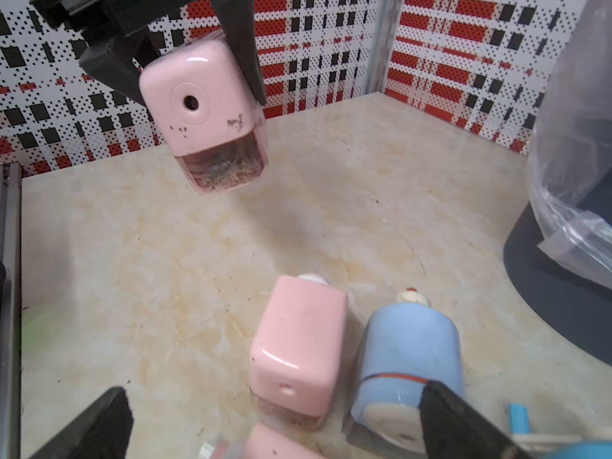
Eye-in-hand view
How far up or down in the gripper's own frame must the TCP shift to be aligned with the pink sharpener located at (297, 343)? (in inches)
down 1.7 in
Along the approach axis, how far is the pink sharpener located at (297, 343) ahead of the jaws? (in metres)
about 0.070 m
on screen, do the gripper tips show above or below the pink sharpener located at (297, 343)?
below
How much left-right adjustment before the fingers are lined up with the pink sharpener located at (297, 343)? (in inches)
right 0.5 in
